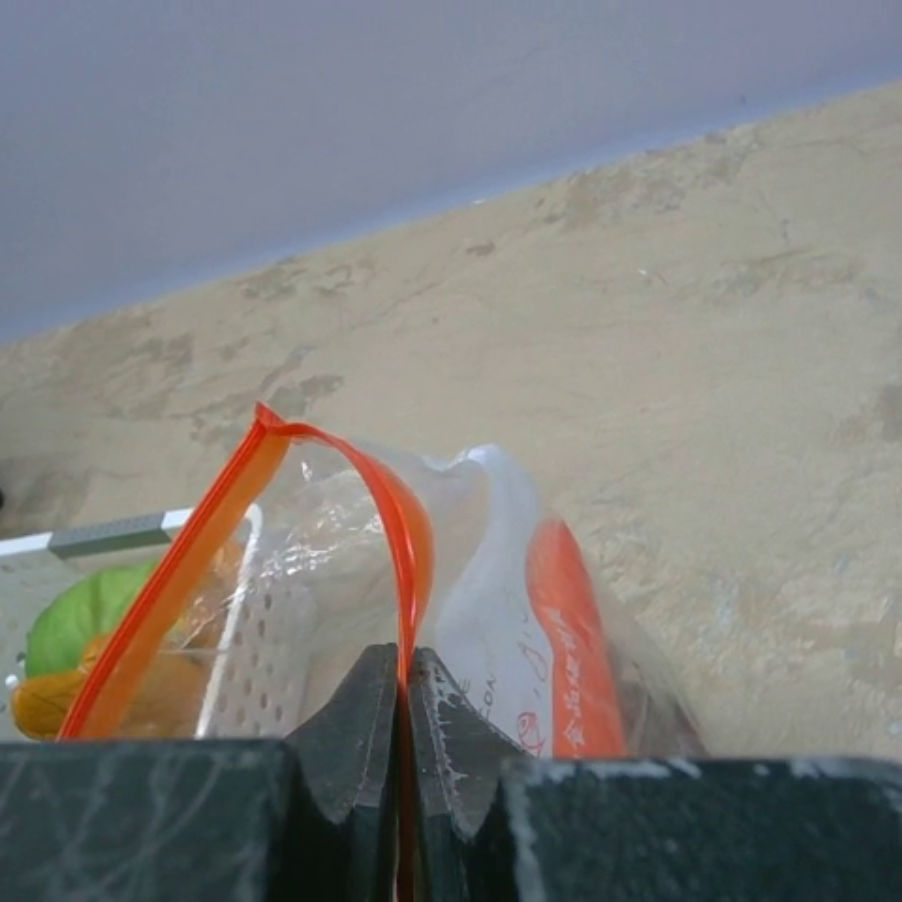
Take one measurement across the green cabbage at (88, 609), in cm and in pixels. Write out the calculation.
Physical size ~ 6.9 cm
Opposite edges: (26, 672), (132, 566)
Size in pixels = sqrt((132 - 26)**2 + (672 - 566)**2) = 150 px
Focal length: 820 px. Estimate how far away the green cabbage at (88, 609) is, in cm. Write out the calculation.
Distance from the camera = focal length * physical size / size in pixels = 820 * 6.9 / 150 = 37.7 cm
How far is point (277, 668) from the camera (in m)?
0.392
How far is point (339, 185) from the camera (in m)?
0.697
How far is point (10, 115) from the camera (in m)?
0.679
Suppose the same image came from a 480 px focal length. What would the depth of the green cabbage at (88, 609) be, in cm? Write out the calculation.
Distance from the camera = focal length * physical size / size in pixels = 480 * 6.9 / 150 = 22.1 cm
